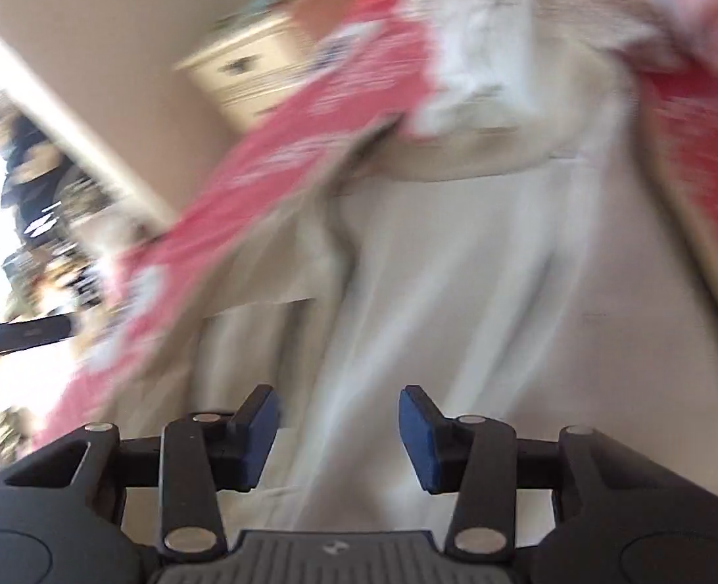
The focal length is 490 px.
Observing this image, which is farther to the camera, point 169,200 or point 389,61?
point 169,200

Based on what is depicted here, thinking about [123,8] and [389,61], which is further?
[123,8]

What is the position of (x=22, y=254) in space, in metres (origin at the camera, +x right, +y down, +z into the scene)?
(-1.487, -0.161, 1.807)

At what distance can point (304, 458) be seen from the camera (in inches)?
13.92

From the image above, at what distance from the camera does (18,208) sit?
1.589m

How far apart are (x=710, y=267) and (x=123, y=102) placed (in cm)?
164.1

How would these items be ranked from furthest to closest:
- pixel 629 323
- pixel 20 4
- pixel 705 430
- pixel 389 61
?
pixel 20 4
pixel 389 61
pixel 629 323
pixel 705 430

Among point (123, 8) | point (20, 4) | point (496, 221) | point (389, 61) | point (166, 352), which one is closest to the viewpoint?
point (496, 221)

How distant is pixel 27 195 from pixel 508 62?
1849 mm

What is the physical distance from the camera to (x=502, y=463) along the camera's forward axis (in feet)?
0.255

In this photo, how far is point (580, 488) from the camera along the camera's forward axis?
0.221 ft

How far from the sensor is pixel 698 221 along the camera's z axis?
28.8 cm

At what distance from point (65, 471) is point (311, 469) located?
28.7 centimetres

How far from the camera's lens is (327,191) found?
0.506 metres

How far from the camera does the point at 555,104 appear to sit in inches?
16.09

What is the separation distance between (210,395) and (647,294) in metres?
0.383

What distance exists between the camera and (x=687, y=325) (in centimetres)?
25.0

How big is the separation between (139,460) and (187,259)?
0.616 metres

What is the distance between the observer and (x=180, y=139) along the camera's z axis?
1.591 meters

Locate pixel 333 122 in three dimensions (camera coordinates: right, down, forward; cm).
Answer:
(-3.5, -24.0, 66.9)

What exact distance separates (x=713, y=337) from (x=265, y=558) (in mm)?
296

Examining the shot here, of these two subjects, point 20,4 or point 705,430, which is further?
point 20,4

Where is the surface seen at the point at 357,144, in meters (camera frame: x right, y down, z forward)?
(-0.001, -0.156, 0.504)
